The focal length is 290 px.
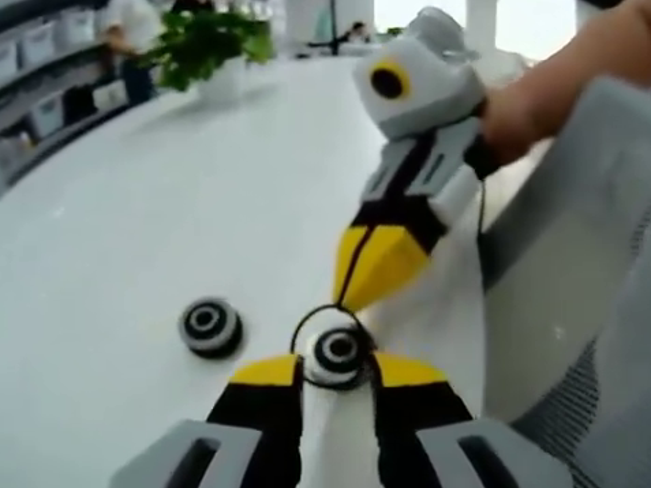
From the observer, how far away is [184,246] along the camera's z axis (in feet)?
0.86

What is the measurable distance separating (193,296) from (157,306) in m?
0.03

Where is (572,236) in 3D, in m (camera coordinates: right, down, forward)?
(0.190, -0.001, 0.164)

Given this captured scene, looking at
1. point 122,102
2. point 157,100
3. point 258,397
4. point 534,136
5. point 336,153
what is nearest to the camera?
point 258,397

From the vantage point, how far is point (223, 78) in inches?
24.94

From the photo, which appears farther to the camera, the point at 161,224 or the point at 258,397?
the point at 161,224

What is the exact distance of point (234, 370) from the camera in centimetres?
17.0

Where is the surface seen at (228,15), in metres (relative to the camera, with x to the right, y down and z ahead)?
(-0.250, -0.565, 0.530)

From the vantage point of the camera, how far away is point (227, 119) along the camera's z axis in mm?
573

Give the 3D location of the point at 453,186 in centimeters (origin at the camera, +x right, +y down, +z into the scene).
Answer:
(6.4, -2.8, 13.2)

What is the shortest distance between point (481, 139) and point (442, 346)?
0.13 m

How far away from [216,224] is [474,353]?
0.852 ft

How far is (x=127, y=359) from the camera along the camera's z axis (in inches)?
6.65

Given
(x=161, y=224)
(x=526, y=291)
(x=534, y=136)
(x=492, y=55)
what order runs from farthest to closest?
(x=492, y=55) > (x=161, y=224) > (x=526, y=291) > (x=534, y=136)

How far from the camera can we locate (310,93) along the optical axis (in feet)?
2.30

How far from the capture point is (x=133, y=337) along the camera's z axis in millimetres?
184

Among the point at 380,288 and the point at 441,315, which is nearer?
the point at 380,288

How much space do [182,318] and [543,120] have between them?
0.31m

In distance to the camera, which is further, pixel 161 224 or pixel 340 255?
pixel 161 224

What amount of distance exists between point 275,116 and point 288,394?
57.4 centimetres

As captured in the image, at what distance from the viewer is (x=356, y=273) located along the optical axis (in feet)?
0.47

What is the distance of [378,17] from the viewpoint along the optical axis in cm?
358.6

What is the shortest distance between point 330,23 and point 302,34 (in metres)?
3.10
